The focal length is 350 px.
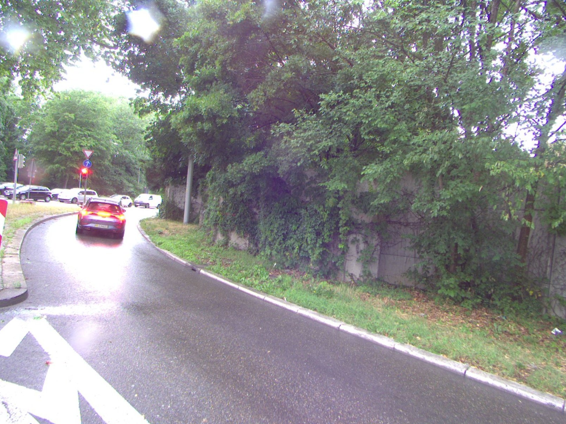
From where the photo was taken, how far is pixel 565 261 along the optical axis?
7301mm

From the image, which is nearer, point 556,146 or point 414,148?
point 556,146

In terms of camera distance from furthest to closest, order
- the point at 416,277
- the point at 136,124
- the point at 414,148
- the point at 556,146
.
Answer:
the point at 136,124 > the point at 416,277 > the point at 414,148 > the point at 556,146

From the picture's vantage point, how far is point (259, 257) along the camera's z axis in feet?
36.1

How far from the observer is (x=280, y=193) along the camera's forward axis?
1088 cm

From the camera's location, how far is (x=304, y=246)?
9205mm

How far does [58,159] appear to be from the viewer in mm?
52746

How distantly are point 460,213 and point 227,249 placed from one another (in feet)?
26.3

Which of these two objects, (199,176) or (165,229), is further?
(199,176)

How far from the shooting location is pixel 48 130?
50.8 m

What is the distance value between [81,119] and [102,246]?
54.0 m

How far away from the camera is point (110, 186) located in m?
63.4

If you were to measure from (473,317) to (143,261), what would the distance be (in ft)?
27.8

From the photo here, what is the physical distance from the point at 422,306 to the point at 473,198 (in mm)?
2325

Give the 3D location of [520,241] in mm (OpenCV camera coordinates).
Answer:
(5615, 663, 8212)

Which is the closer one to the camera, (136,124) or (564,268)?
(564,268)

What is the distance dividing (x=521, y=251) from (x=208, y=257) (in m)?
8.59

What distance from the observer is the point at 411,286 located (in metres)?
10.0

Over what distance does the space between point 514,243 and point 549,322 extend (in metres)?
1.60

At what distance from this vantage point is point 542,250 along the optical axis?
7.62 metres

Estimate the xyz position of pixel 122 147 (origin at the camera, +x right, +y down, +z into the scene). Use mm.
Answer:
(-31748, -12295, 69621)

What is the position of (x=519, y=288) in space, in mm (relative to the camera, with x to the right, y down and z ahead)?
(4996, 1550, 7320)

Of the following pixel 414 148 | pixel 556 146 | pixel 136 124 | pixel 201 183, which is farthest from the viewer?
pixel 136 124
